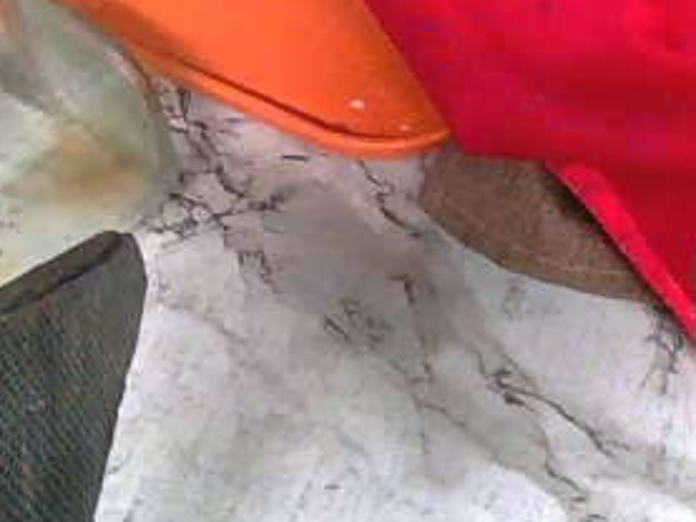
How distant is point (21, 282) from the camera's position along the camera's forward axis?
0.407 ft

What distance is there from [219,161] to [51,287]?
136 millimetres

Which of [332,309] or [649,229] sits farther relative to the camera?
[332,309]

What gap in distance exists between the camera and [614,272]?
220 mm

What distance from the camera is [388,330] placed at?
232mm

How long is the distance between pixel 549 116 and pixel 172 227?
0.098 m

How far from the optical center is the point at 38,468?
0.392 ft

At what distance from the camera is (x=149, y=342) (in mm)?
232

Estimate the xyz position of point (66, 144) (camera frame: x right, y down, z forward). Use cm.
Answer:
(-7.0, -2.9, 24.8)

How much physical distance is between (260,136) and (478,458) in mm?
99

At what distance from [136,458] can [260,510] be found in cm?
2.9

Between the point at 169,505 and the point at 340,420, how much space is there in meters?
0.039

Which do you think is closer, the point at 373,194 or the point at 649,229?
the point at 649,229

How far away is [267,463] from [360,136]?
81mm

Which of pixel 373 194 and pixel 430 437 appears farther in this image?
pixel 373 194

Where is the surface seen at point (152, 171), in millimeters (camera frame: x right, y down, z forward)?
(-47, -22, 240)

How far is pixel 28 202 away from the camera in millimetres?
245

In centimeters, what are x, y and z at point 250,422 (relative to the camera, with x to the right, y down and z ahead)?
(-2.1, 3.5, 22.3)

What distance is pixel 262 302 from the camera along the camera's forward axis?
0.236 m

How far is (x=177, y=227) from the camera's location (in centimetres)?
24.6

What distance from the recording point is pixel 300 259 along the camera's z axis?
0.791 ft
